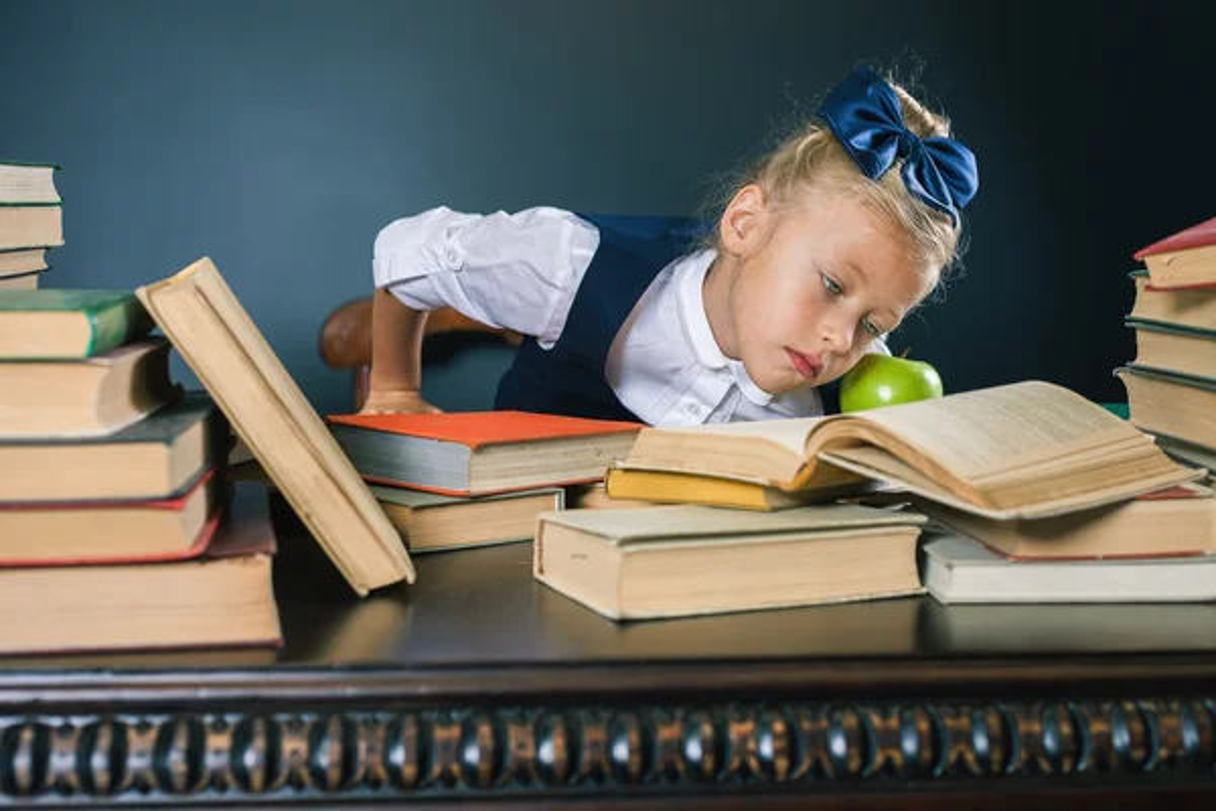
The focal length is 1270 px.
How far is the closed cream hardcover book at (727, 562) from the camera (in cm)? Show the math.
Edge pixels: (532, 564), (918, 562)
True size ≈ 20.8 cm
Size in the image = √((918 - 532)² + (564 - 562)²) = 386 px
Distance = focal length × true size / size in the image = 1270 × 20.8 / 386 = 68.4 cm
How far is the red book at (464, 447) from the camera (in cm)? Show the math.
Edge pixels: (329, 429), (642, 429)
True size ≈ 21.0 cm
Size in the image = 642 - 329 = 313 px
Distance = focal length × true size / size in the image = 1270 × 21.0 / 313 = 85.2 cm
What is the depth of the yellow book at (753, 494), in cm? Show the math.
Edge pixels: (603, 487), (862, 492)
True size ≈ 15.9 cm
Size in the image = √((862 - 603)² + (492 - 487)²) = 259 px
Distance = focal length × true size / size in the image = 1270 × 15.9 / 259 = 78.0 cm
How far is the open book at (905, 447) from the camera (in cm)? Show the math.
Edge pixels: (615, 466), (1184, 466)
True size ≈ 32.9 cm
Size in the image = 1184 - 615 = 569 px
Distance = focal length × true size / size in the image = 1270 × 32.9 / 569 = 73.4 cm
